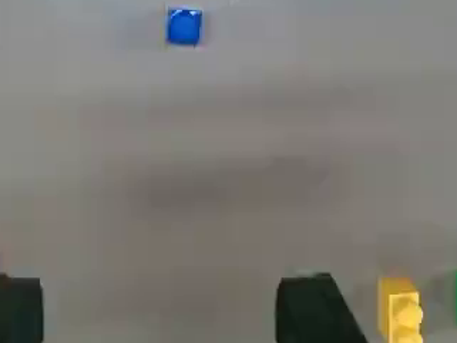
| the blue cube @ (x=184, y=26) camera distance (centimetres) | 51 |
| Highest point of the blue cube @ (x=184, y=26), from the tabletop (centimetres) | 4 |
